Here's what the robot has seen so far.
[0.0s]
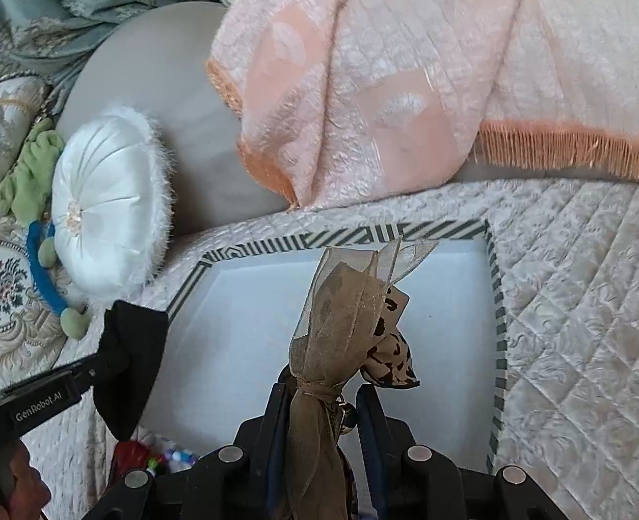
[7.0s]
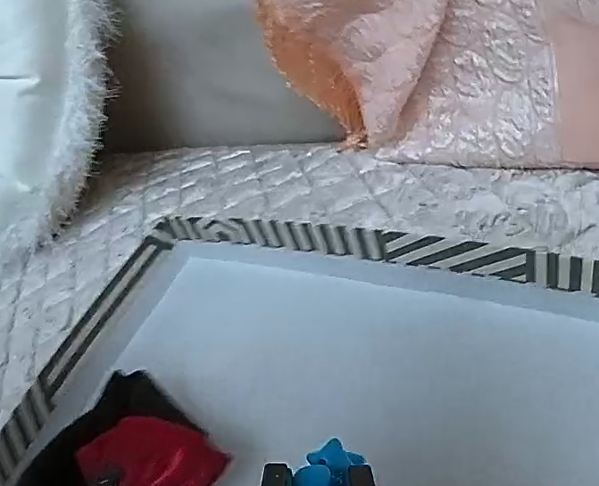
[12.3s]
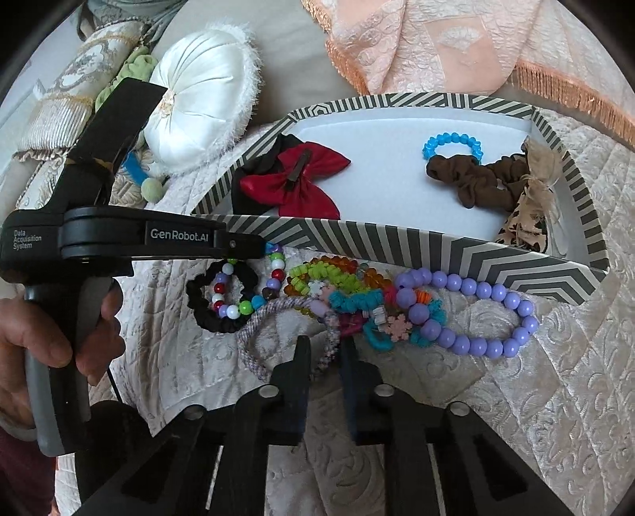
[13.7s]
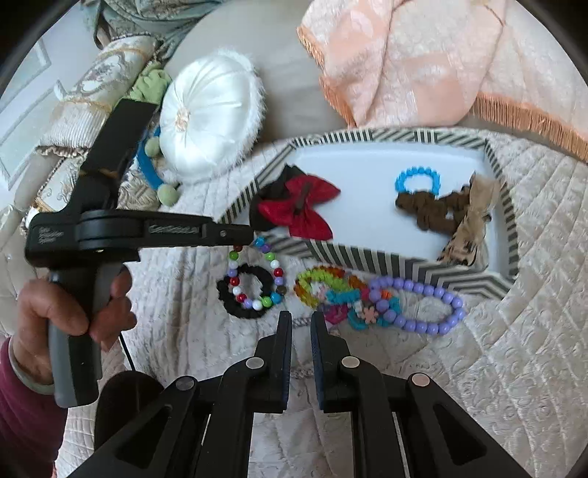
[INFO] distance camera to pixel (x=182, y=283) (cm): 29.2
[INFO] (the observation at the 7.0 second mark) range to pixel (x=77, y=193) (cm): 42.7
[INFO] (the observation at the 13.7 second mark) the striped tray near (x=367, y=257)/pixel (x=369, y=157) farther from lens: pixel (x=369, y=157)
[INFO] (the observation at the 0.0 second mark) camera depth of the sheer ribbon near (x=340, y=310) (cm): 10.9
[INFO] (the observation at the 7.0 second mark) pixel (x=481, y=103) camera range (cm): 32.3
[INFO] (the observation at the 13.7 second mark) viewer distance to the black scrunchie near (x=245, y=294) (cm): 22.0
